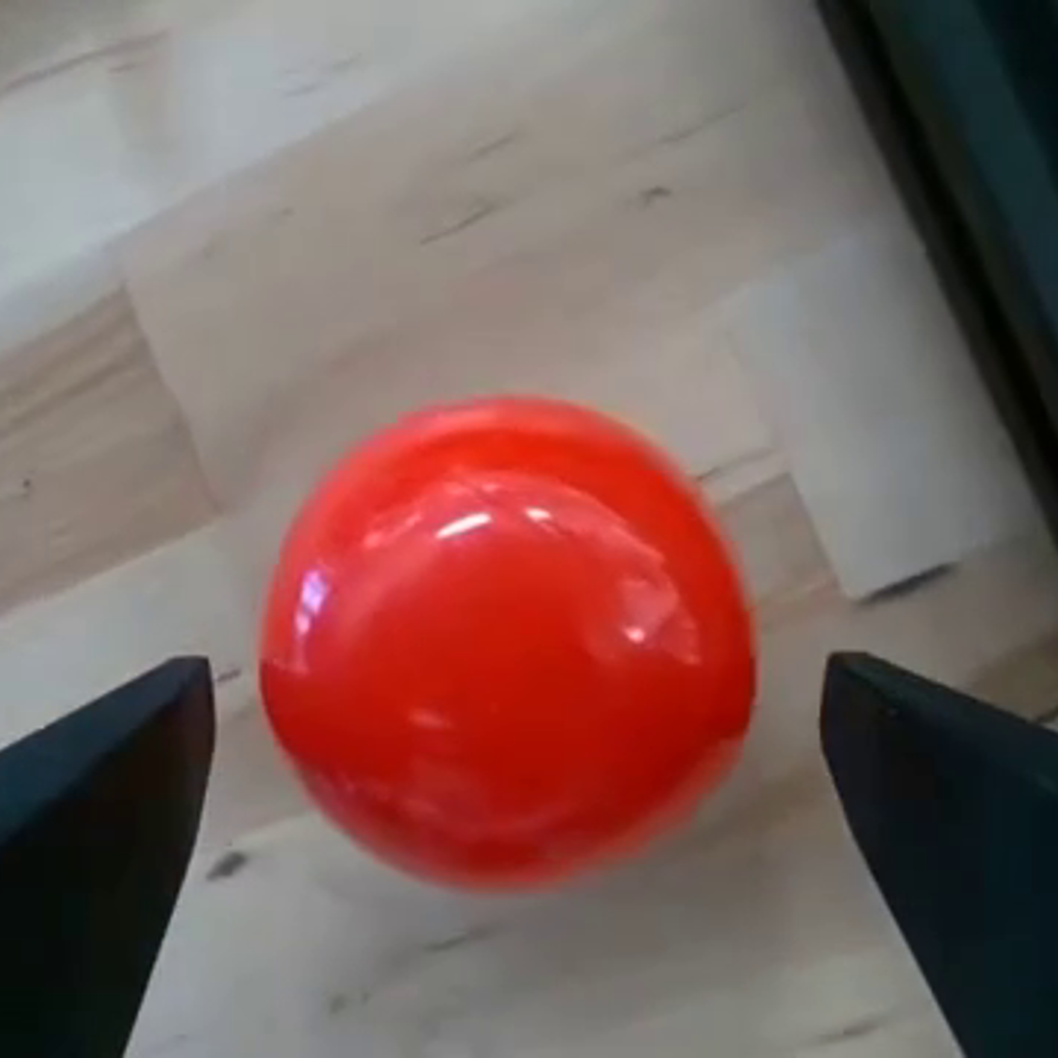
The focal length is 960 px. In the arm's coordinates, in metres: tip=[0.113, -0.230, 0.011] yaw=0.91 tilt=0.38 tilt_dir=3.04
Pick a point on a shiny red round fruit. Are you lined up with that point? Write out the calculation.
Shiny red round fruit: pixel (506, 639)
Going straight down, the gripper lands at: (526, 699)
Offset right in the image ≈ 0.000 m
Offset up in the image ≈ 0.009 m
Image right, in the arm's axes = (cos(yaw), sin(yaw)) = (cos(0.91), sin(0.91)) = (0.614, 0.790)
Image up, in the arm's axes = (-sin(yaw), cos(yaw)) = (-0.790, 0.614)
Move = offset right × image right + offset up × image up = 0.000 × (0.614, 0.790) + 0.009 × (-0.790, 0.614) = (-0.007, 0.006) m
New position = tip + move = (0.113, -0.230) + (-0.007, 0.006) = (0.106, -0.224) m
Distance to move = √((-0.007)² + 0.006²) = 0.009 m
Lined up (within 0.02 m)? 0.009 < 0.02, so yes
